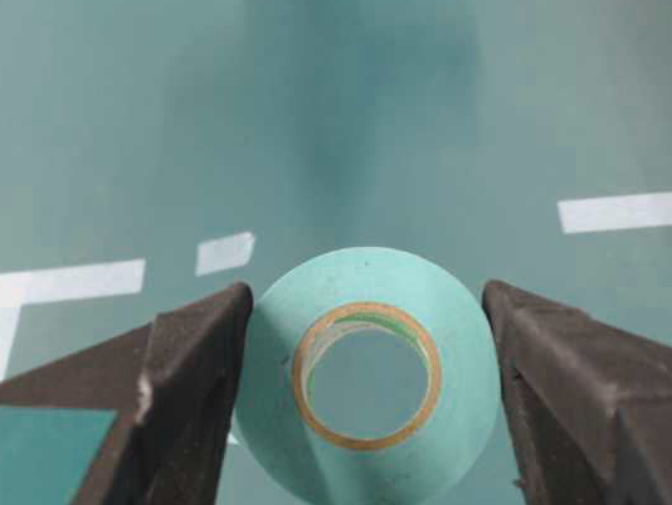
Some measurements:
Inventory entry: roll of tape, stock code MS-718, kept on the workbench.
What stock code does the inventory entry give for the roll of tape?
The stock code for the roll of tape is MS-718.

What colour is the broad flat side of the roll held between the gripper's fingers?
Light teal green

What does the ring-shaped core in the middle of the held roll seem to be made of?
The core seems to be made of cardboard.

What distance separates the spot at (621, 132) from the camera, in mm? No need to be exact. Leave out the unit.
389

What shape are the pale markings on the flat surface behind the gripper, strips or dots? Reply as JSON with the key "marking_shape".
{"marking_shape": "strips"}

